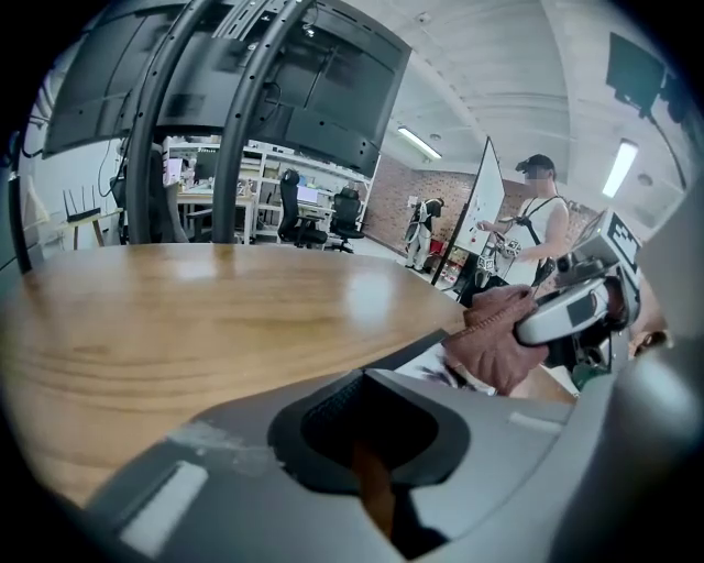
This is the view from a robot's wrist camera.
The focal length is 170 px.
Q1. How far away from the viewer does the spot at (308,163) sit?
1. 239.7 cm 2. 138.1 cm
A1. 1

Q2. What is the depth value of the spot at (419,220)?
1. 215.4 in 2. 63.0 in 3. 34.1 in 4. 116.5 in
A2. 4

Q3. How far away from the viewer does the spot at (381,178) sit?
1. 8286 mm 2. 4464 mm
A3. 2

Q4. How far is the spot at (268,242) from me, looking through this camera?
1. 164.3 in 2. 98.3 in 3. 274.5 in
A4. 2

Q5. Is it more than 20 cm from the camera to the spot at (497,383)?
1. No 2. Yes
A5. 1

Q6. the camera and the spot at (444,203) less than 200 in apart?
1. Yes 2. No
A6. 1

